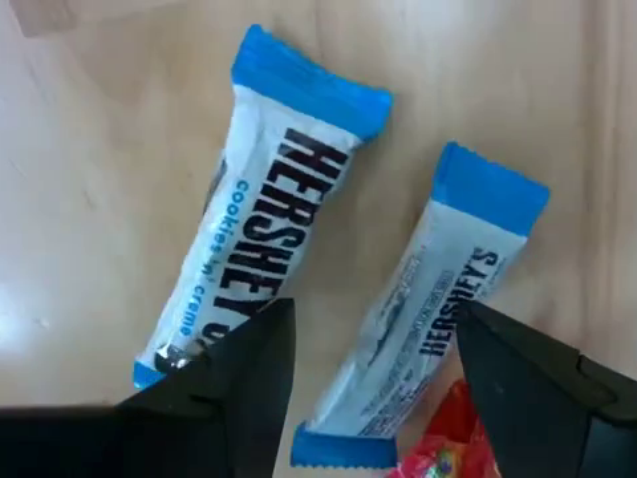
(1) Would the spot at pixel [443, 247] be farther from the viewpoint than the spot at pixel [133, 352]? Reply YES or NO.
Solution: NO
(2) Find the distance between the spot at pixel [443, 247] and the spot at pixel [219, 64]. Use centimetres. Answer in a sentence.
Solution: The Euclidean distance from the spot at pixel [443, 247] to the spot at pixel [219, 64] measures 6 cm.
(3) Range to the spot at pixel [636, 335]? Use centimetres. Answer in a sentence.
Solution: From the look of it, the spot at pixel [636, 335] is 12 cm from the camera.
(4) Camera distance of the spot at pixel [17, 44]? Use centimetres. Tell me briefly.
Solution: The depth of the spot at pixel [17, 44] is 9 cm.
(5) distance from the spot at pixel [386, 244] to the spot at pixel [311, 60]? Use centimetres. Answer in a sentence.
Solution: The straight-line distance between the spot at pixel [386, 244] and the spot at pixel [311, 60] is 5 cm.
